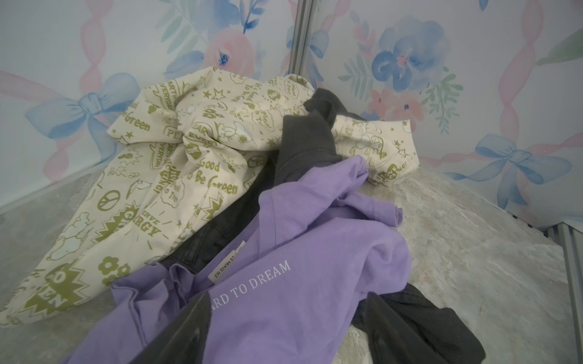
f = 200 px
1. In the wrist image, what vertical offset does the dark garment near (417, 322) have from the end effector's pointing axis? (Unit: inches) Just the number. Use signs: + is up.
-5.7
2. Which way is the purple cloth near (325, 244), left or right of the gripper jaws?
right
3. In this wrist-cam shot, is the dark garment near (417, 322) right of the fingers?
yes
4. how far ahead along the gripper direction is the dark garment near (417, 322)
(Unit: inches) Just the number.
3.1
